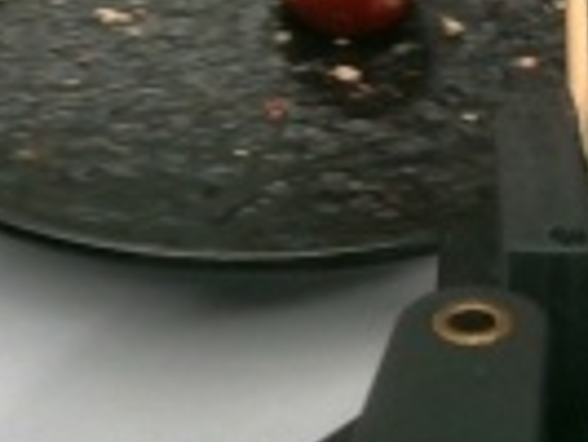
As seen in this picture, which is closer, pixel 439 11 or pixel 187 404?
pixel 187 404

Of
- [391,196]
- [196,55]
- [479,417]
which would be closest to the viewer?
[479,417]

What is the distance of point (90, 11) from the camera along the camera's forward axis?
203 mm

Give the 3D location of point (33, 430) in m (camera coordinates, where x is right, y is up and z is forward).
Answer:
(-0.039, -0.032, 0.165)

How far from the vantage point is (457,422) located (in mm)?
62

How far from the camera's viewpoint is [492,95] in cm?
18.3

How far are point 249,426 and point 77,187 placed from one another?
0.048 metres

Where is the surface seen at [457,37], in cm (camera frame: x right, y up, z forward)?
(3.4, 3.8, 19.6)

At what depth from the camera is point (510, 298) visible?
0.242ft

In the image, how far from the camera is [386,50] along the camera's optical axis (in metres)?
0.195

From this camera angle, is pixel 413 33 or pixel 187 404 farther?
pixel 413 33

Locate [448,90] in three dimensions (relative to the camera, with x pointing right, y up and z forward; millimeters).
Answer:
(30, 25, 185)

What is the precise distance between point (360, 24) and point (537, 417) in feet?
0.463

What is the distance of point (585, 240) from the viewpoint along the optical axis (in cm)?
7.7

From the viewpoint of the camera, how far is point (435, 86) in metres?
0.186

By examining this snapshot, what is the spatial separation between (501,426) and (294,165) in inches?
4.49

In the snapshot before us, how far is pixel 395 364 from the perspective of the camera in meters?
0.069

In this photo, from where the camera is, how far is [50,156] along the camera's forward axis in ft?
0.562

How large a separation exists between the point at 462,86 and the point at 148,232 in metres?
0.067

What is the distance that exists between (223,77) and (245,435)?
0.069 meters

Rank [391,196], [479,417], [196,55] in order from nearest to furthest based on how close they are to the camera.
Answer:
[479,417], [391,196], [196,55]

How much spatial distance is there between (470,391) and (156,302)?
0.384ft
